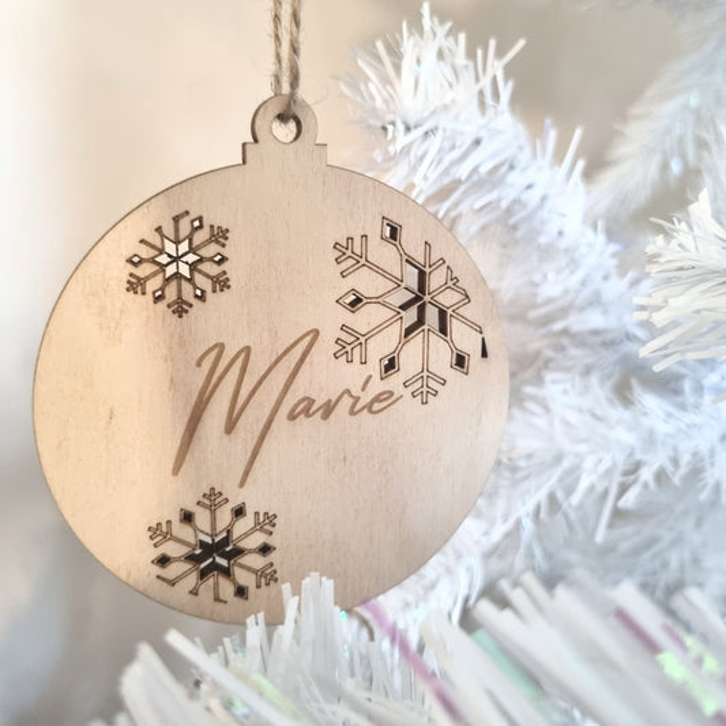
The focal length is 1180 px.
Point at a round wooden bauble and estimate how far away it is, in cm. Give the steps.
Pixel: (271, 383)
Opposite edges: (96, 555), (439, 224)
Size in the image = √((439 - 96)² + (555 - 224)²) = 477 px
Real size ≈ 8.2 cm
Depth = focal length × real size / size in the image = 1180 × 8.2 / 477 = 20.3 cm
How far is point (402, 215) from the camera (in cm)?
20.7
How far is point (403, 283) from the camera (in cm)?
20.8
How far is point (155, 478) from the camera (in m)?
0.200
